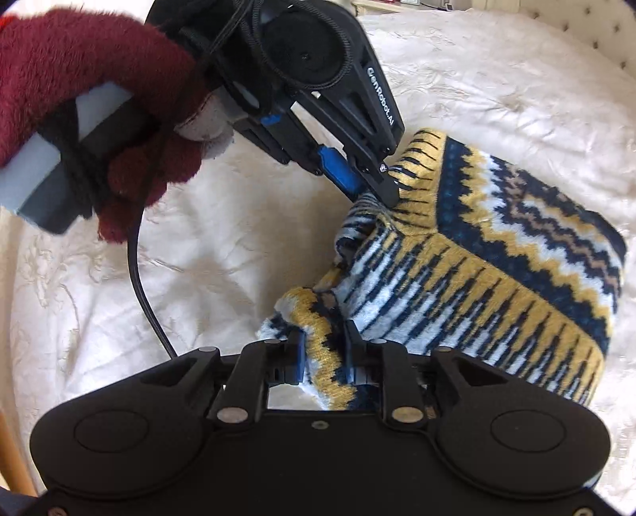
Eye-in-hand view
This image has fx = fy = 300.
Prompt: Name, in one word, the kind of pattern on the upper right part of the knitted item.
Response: Zigzag

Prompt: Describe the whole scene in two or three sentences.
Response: A black gripper at the bottom of the view holds part of a knitted item in yellow, navy and white, which rests on a cream-coloured bed. At the upper left, a hand in a dark red fuzzy sleeve or glove holds a second gripper device whose tips meet the same fabric. A tufted pale surface is visible at the upper right.

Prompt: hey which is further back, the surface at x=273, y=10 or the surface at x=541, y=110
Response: the surface at x=541, y=110

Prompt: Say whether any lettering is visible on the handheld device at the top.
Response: Yes, there is lettering.

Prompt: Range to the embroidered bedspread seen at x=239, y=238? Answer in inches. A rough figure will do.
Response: 8 in

